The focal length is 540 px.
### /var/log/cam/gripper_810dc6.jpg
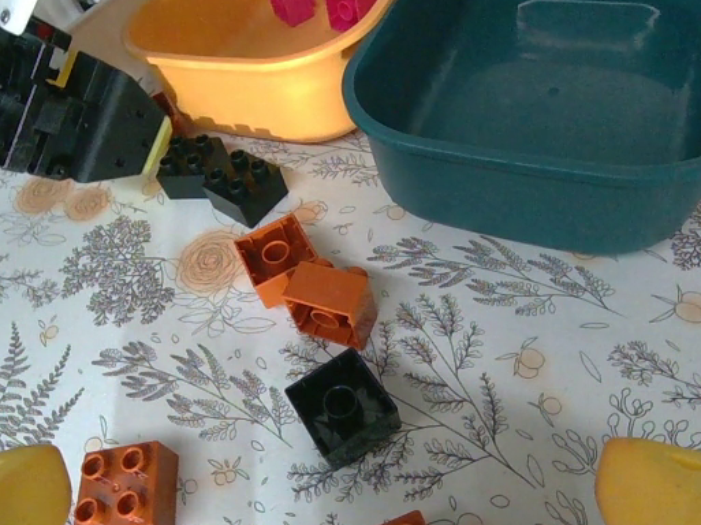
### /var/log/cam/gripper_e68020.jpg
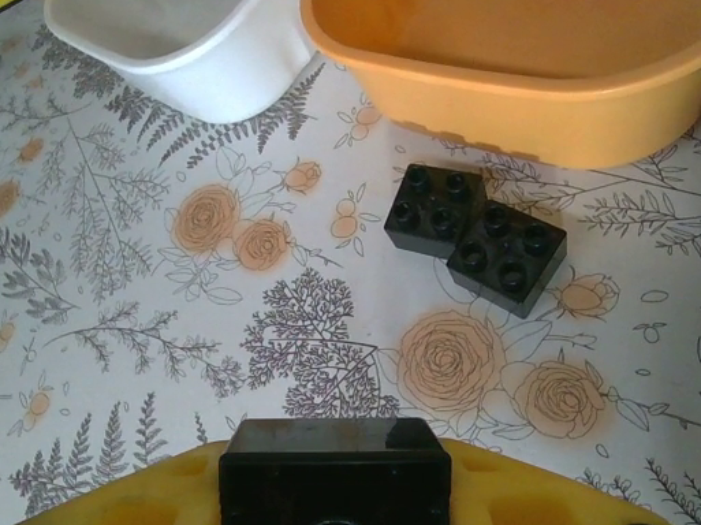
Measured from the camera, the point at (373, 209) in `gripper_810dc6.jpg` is 0.279 m away.
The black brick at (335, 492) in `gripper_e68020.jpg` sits 0.071 m from the camera.
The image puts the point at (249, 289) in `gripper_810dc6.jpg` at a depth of 0.263 m.
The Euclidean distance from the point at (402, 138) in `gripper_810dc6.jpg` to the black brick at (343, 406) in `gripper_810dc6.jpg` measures 0.105 m.
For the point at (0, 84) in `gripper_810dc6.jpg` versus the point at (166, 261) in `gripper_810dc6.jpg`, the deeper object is the point at (166, 261) in `gripper_810dc6.jpg`.
